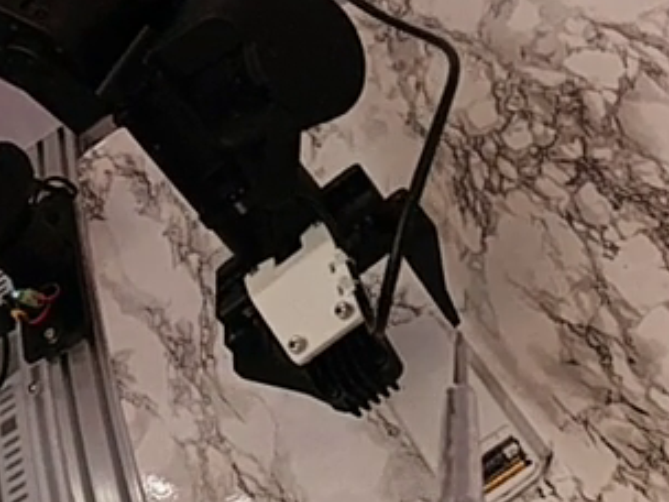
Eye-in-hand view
Farther one, point (x=218, y=452) or point (x=309, y=375)? point (x=218, y=452)
Under 200mm from the camera, point (x=351, y=49)? no
Which has the larger distance to the camera, point (x=621, y=318) or point (x=507, y=49)? point (x=507, y=49)
For this image, determine the depth of point (x=119, y=342). No need to be exact. around 592mm
For this image, determine the depth of point (x=31, y=421). No need to be exact. around 577mm
distance point (x=31, y=421) and point (x=218, y=452)
No need to be exact. around 185mm
